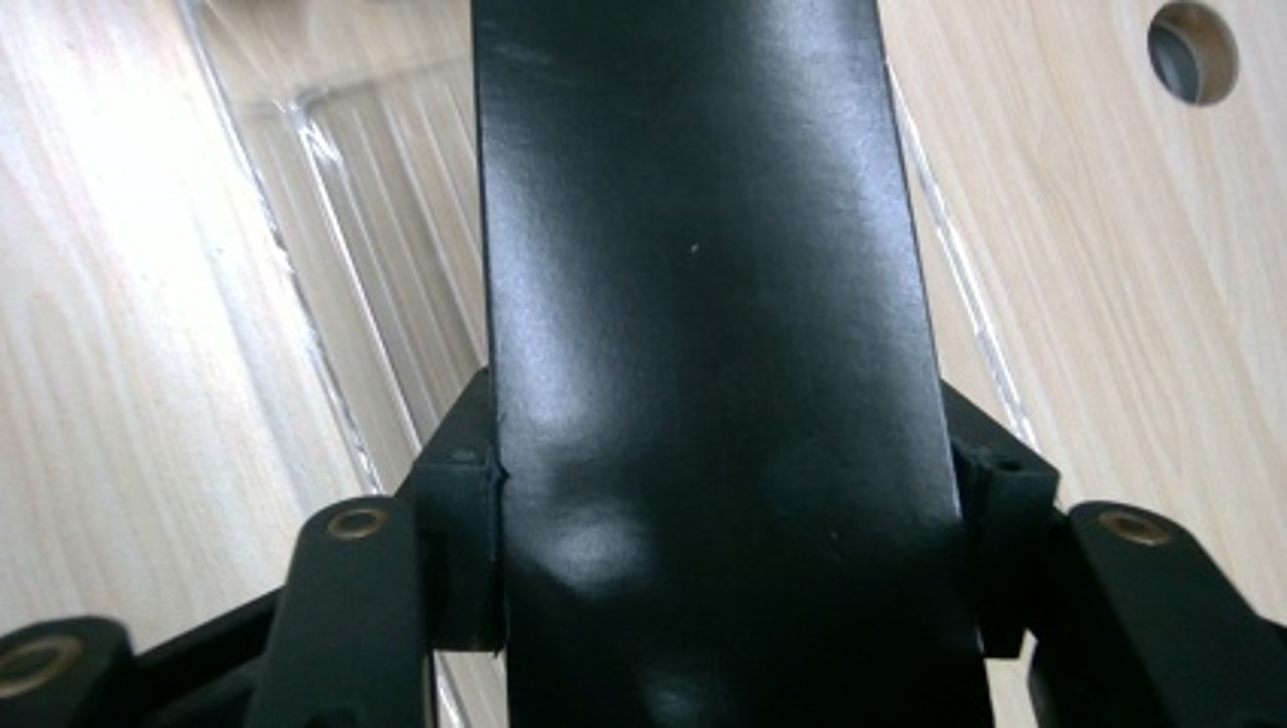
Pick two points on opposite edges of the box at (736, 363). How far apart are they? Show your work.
Actual span: about 4.9 cm
Edge pixels: (496, 377), (932, 352)
Apparent span = sqrt((932 - 496)^2 + (377 - 352)^2) = 437 px
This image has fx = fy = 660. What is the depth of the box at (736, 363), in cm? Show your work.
Distance = focal length * actual span / apparent span = 660 * 4.9 / 437 = 7.4 cm
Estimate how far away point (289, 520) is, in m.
0.203
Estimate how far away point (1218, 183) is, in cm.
28.7
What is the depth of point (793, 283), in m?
0.076
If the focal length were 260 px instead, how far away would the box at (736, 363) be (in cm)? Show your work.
Distance = focal length * actual span / apparent span = 260 * 4.9 / 437 = 2.9 cm
